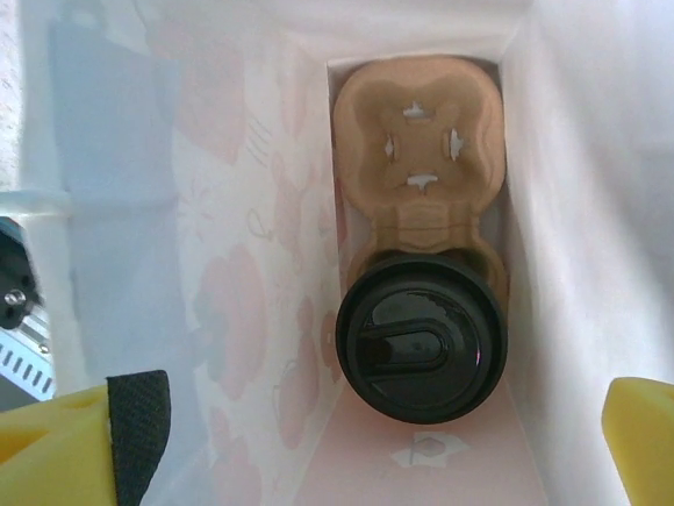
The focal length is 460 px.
* **lateral move to align with the black lid:** 2 cm right
* **jaw tips to the black lid forward along the approach axis:** 11 cm
